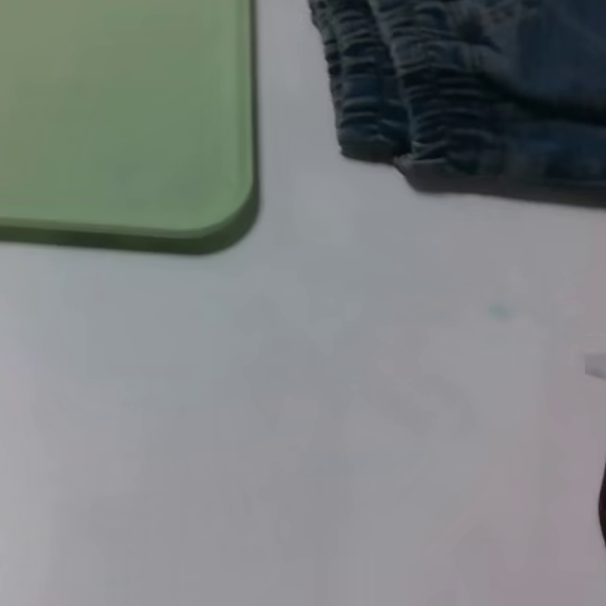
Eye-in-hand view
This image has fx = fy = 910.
How far is it from the fingertips to the pale-green rectangular plastic tray near <23, 57>? [m] Tell me briefly.
=> About 0.37 meters.
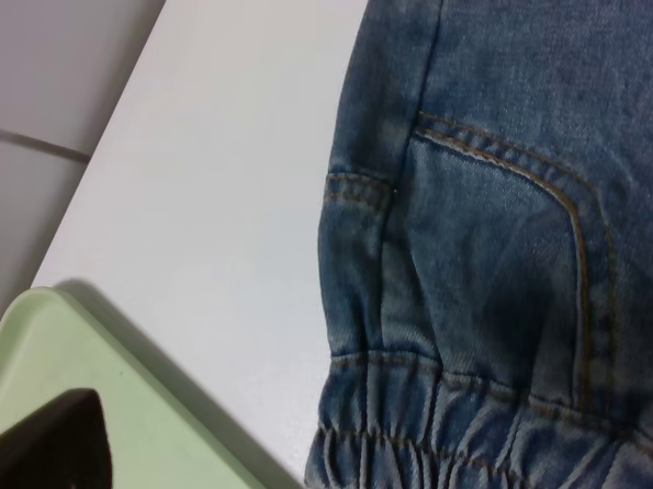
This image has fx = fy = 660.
How far is it from the fingertips to the pale-green rectangular plastic tray near <177, 476>? [m] Tell me briefly.
=> About 0.15 meters.
